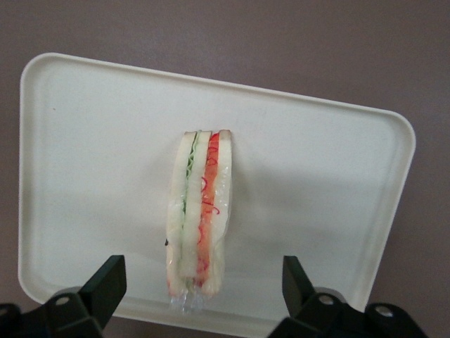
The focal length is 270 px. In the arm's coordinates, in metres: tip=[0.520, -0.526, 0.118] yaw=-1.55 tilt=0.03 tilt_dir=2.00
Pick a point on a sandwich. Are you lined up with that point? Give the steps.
Sandwich: at (199, 220)
Where the gripper would land: (213, 226)
Error right in the image ≈ -0.011 m
Error up in the image ≈ 0.005 m
Image right, in the arm's axes = (cos(yaw), sin(yaw)) = (cos(-1.55), sin(-1.55)) = (0.021, -1.000)
Image up, in the arm's axes = (-sin(yaw), cos(yaw)) = (1.000, 0.021)
Move = error right × image right + error up × image up = -0.011 × (0.021, -1.000) + 0.005 × (1.000, 0.021) = (0.005, 0.011) m
New position = tip + move = (0.520, -0.526) + (0.005, 0.011) = (0.525, -0.515) m
Distance to move = √(0.005² + 0.011²) = 0.012 m
Lined up (within 0.02 m)? 0.012 < 0.02, so yes
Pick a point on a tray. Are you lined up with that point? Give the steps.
Tray: at (316, 162)
Where the gripper would land: (213, 226)
Error right in the image ≈ 0.098 m
Error up in the image ≈ 0.043 m
Image right, in the arm's axes = (cos(yaw), sin(yaw)) = (cos(-1.55), sin(-1.55)) = (0.021, -1.000)
Image up, in the arm's axes = (-sin(yaw), cos(yaw)) = (1.000, 0.021)
Move = error right × image right + error up × image up = 0.098 × (0.021, -1.000) + 0.043 × (1.000, 0.021) = (0.045, -0.097) m
New position = tip + move = (0.520, -0.526) + (0.045, -0.097) = (0.565, -0.623) m
Distance to move = √(0.045² + (-0.097)²) = 0.107 m
Lined up (within 0.02 m)? 0.107 ≥ 0.02, so no
